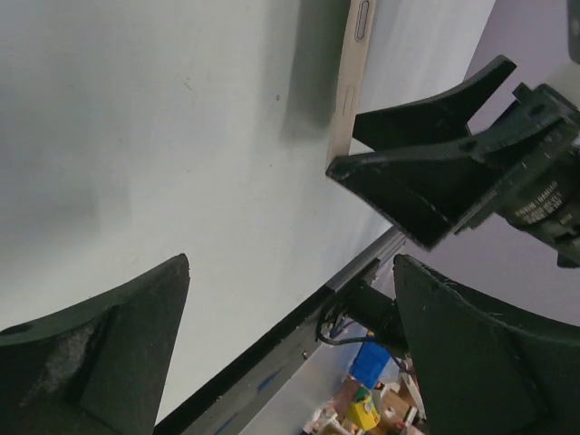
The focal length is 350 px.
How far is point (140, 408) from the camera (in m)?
0.10
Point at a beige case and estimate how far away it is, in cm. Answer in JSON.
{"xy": [345, 95], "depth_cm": 20.5}
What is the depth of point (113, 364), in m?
0.09
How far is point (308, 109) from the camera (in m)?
0.25
